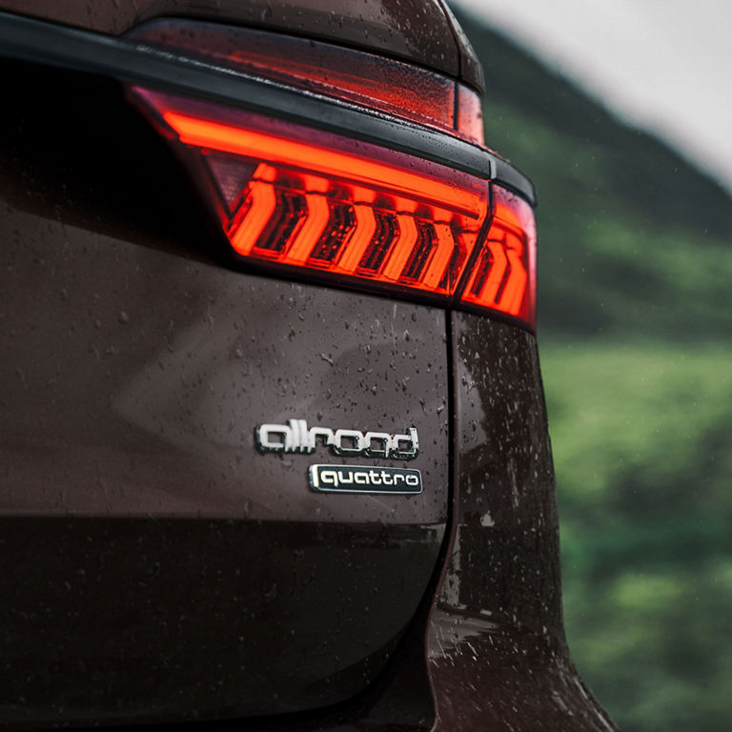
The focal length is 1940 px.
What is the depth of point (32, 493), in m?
1.497
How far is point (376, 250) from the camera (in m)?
1.667
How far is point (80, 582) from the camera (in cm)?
151.8
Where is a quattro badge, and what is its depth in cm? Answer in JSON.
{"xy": [364, 479], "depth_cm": 165.3}
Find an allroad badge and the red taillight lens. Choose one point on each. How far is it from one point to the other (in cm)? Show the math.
Allroad badge: at (336, 440), depth ~ 164.2 cm
Red taillight lens: at (355, 209), depth ~ 163.6 cm
Offset in the image plane ~ 19.7 cm
Depth offset = 164.2 - 163.6 = 0.6 cm
Distance = sqrt(offset in the image plane**2 + depth offset**2) = sqrt(19.7**2 + 0.6**2) = 19.7 cm
